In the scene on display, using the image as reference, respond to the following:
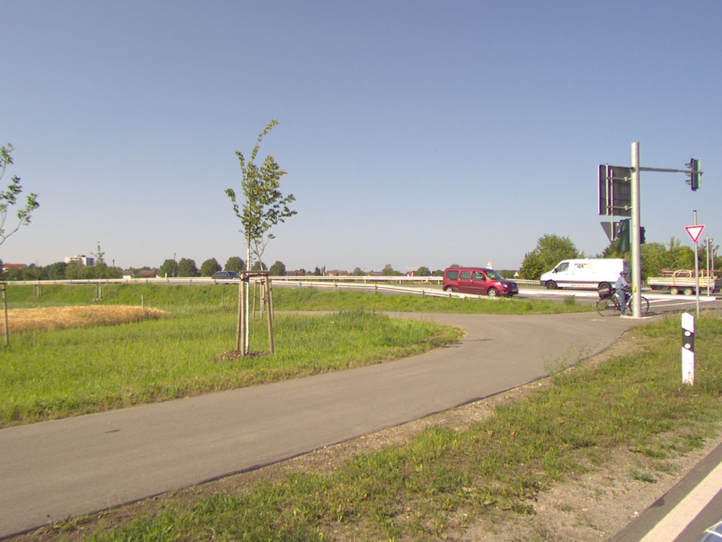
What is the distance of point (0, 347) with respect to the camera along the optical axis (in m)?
12.5

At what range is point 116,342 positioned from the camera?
1406cm

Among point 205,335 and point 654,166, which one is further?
point 654,166

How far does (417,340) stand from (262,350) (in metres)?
4.38

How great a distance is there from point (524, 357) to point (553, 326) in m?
6.73

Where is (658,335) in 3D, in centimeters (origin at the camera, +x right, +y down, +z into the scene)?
(765, 161, 1468)

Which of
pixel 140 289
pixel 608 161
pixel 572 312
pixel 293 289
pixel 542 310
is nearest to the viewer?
pixel 608 161

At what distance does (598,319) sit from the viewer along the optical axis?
1921 centimetres

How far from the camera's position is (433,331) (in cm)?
1573

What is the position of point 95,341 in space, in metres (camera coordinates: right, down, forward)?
(-7.86, 2.00, 14.79)

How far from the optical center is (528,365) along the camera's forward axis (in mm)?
9966

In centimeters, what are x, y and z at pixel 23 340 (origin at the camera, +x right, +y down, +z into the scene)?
(-940, 188, 1366)

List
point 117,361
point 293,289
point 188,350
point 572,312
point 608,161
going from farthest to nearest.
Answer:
point 293,289 → point 572,312 → point 608,161 → point 188,350 → point 117,361

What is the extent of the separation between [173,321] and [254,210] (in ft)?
40.8

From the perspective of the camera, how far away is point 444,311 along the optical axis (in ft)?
81.9

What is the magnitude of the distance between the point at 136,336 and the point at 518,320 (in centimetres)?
1305

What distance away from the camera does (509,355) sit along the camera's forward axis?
11360 millimetres

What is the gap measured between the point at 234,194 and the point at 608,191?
1505cm

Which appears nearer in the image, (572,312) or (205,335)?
(205,335)

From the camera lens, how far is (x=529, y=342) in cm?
1354

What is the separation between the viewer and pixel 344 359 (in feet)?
34.2

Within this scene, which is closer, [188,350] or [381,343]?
[188,350]

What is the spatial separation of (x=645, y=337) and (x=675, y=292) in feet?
71.5
